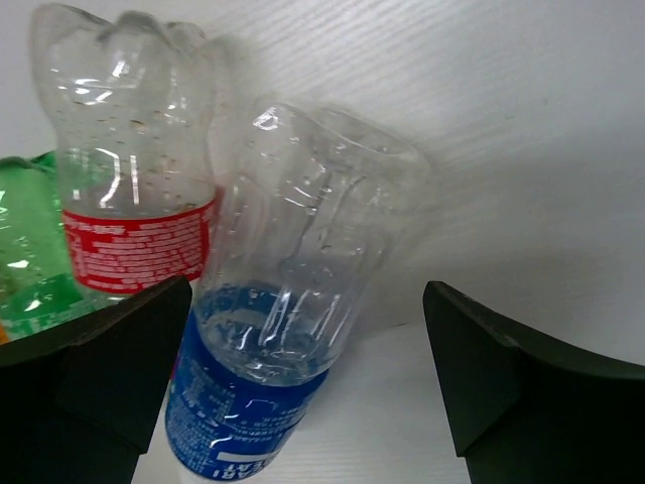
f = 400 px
Prompt: Is it point (510,446) or point (312,403) that's closer to the camera?
Response: Point (510,446).

Prompt: So how far away from us is point (425,42) in this picture?
Response: About 5.5 inches.

Prompt: Checking: how far is point (351,344) from my camera right now?
Response: About 7.8 inches.

